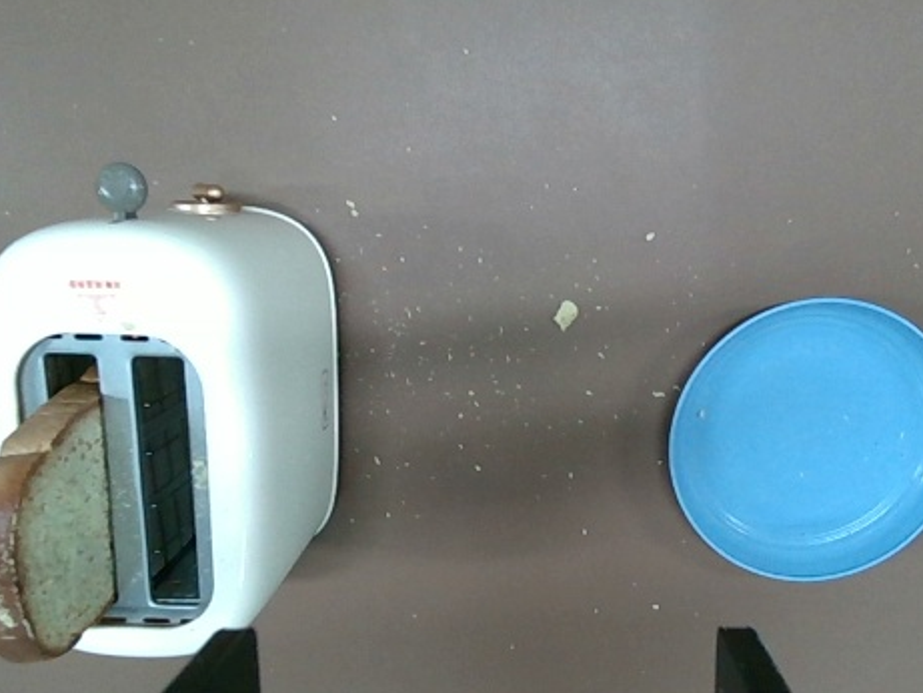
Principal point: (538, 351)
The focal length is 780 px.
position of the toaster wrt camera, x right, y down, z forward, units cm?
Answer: (-15.8, -2.2, 35.8)
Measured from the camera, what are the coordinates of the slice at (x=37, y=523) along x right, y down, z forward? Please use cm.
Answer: (-20.9, 7.2, 32.0)
